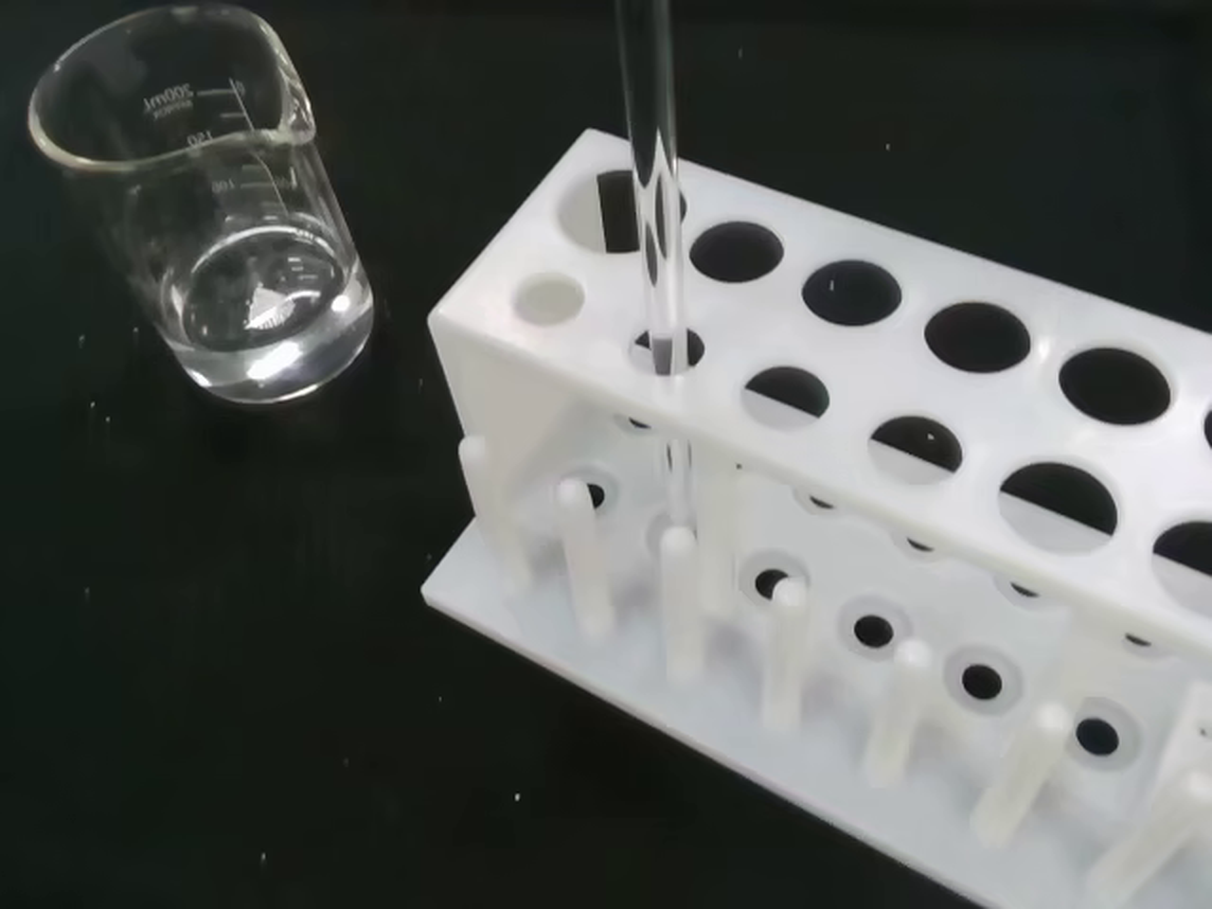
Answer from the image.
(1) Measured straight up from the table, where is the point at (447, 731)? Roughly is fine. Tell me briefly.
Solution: Its height is 0 cm.
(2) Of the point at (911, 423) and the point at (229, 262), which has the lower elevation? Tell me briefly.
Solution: The point at (229, 262) is lower.
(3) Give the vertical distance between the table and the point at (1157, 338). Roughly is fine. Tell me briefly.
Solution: Its height is 9 cm.
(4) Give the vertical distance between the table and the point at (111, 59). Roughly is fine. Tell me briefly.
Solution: It's 9 cm up.
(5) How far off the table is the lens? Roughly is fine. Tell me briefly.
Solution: It's 28 cm up.
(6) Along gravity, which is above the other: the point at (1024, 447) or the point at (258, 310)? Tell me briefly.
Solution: It's the point at (1024, 447).
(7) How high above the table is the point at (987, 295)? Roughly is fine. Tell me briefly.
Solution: Its height is 9 cm.
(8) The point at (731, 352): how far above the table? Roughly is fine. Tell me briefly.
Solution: Its height is 9 cm.
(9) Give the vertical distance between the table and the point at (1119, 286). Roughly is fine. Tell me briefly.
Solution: Its height is 0 cm.
